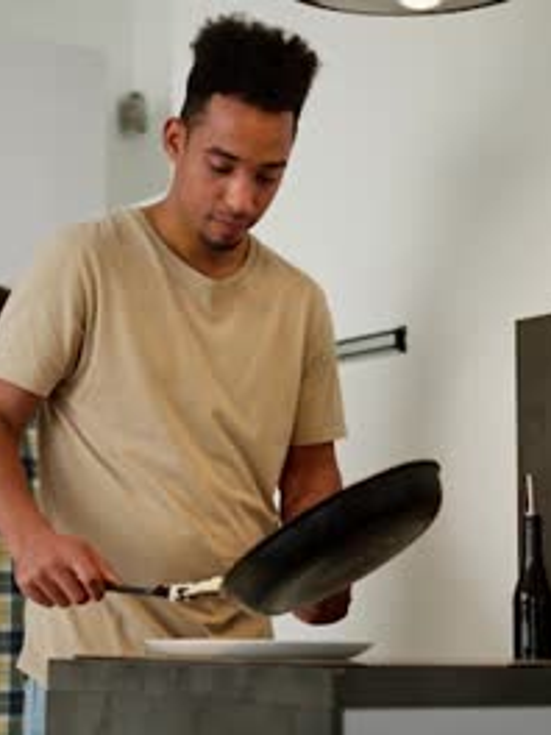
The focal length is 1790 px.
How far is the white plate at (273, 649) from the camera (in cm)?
160.1
